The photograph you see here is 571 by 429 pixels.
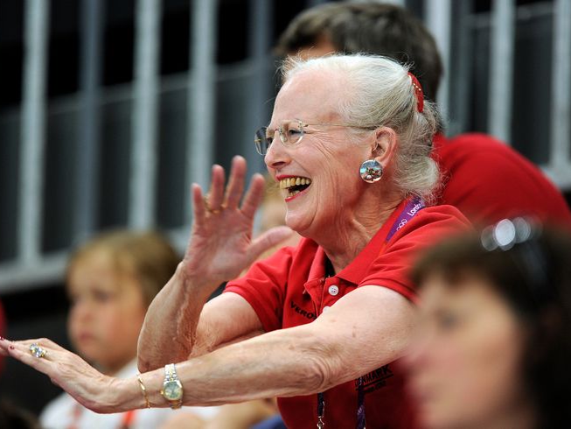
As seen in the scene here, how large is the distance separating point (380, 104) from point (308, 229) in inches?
12.8

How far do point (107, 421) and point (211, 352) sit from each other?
310 cm

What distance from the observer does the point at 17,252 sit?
43.2 feet

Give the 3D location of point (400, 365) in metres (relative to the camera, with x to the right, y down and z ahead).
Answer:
(0.23, 0.30, 5.22)

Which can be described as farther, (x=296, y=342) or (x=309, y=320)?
(x=309, y=320)

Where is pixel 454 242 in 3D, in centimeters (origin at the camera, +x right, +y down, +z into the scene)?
(24, 4, 364)

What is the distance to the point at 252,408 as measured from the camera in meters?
7.73

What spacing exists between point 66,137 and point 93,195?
56 cm

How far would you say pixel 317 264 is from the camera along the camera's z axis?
18.9 ft

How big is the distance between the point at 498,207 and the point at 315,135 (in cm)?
121

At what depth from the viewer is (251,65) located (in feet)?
39.0

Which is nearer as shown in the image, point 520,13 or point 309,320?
point 309,320

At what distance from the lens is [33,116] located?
12878mm

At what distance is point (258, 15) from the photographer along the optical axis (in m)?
11.6

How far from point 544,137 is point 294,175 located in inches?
193

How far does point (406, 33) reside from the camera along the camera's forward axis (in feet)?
24.1

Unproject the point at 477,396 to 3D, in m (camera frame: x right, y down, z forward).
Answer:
(0.25, 0.24, 3.38)

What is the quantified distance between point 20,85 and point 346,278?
8.09 metres

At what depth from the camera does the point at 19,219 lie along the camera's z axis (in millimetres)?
13026

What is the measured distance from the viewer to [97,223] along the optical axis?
12.8 meters

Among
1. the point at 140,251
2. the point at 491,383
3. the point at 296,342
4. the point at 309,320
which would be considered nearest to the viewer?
the point at 491,383

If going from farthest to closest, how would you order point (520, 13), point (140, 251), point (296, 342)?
1. point (520, 13)
2. point (140, 251)
3. point (296, 342)

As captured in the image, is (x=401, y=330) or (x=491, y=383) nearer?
(x=491, y=383)
